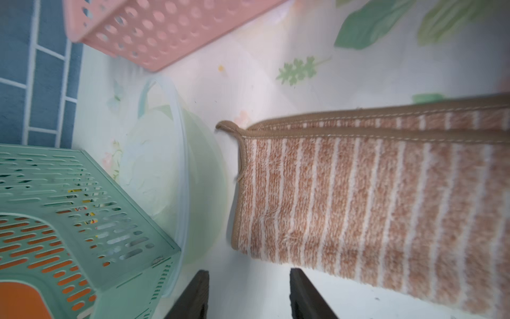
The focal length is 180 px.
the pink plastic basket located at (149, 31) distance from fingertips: 203 mm
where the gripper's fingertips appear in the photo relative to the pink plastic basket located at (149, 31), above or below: below
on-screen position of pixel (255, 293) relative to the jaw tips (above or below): below
